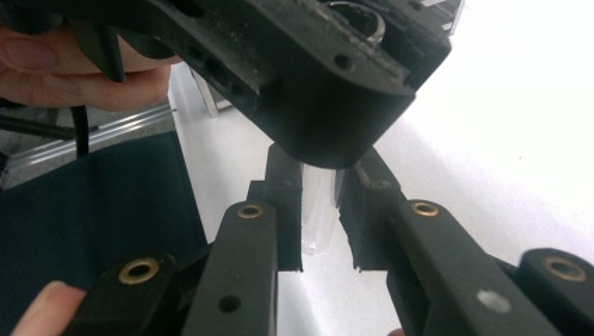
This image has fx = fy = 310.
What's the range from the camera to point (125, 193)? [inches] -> roughly 10.0 inches
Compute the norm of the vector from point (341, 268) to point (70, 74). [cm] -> roughly 15.6 centimeters
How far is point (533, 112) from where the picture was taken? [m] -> roughly 0.226 meters
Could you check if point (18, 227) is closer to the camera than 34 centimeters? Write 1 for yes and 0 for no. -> 1
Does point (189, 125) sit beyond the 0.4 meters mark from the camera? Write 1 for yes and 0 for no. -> 0
